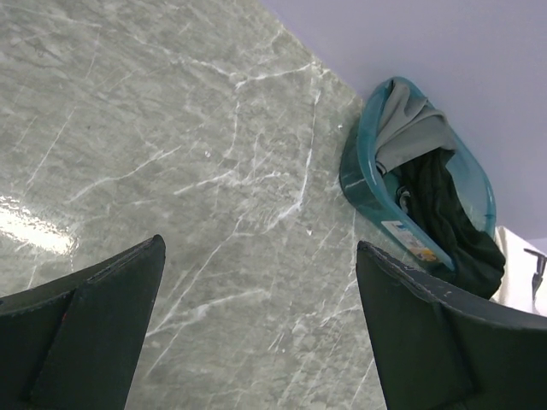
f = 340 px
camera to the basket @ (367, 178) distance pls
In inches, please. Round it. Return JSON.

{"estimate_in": 18}

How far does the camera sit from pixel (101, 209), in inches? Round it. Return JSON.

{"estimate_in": 13}

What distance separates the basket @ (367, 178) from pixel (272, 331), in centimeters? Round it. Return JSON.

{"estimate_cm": 23}

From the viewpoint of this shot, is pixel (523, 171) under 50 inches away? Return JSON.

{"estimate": true}

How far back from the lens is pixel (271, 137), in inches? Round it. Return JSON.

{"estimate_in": 18}

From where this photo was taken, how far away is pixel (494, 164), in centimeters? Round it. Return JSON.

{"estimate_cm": 65}

